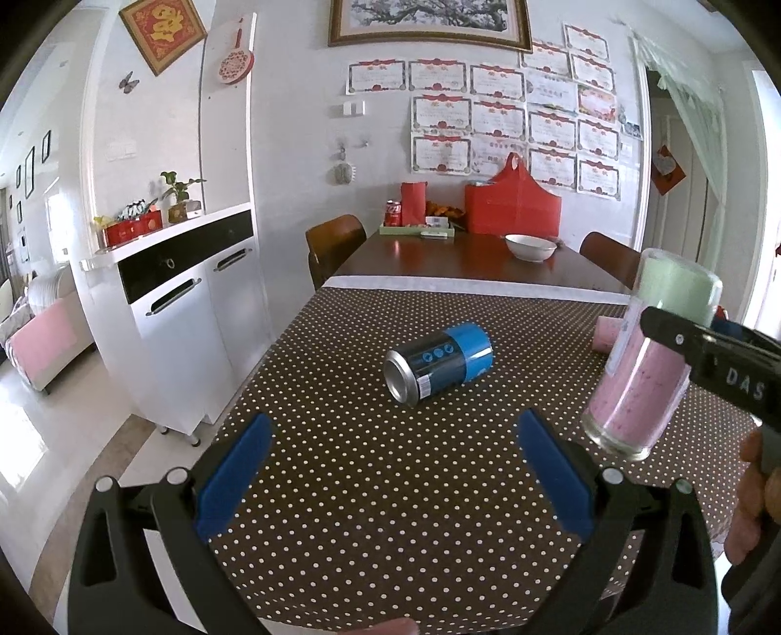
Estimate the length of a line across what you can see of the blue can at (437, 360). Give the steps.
Real span ≈ 5.9 cm
Edge pixels: (427, 336), (448, 386)
Span in pixels = √((448 − 427)² + (386 − 336)²) = 54 px
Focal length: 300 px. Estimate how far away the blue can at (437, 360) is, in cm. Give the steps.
Distance = focal length × real span / span in pixels = 300 × 5.9 / 54 = 32.8 cm
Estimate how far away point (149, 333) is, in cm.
80.6
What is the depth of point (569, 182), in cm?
118.4
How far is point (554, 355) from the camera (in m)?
0.406
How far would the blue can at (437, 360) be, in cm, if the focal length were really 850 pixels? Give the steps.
Distance = focal length × real span / span in pixels = 850 × 5.9 / 54 = 92.9 cm
